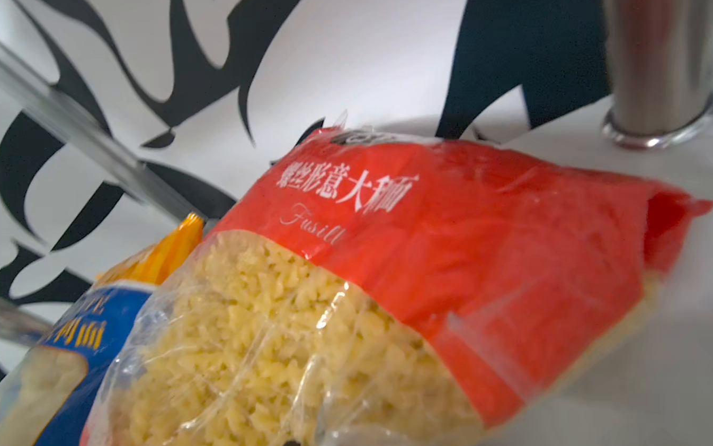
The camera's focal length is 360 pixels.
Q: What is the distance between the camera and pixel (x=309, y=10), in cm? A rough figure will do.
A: The camera is 21 cm from pixel (x=309, y=10).
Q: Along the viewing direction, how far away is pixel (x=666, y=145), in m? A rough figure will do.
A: Close to 0.13 m.
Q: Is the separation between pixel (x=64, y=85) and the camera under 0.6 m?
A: Yes.
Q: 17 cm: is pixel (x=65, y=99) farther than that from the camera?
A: Yes.
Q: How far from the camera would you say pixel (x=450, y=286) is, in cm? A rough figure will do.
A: Pixel (x=450, y=286) sits about 9 cm away.
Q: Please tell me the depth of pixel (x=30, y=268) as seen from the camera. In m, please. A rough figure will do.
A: It's 0.40 m away.
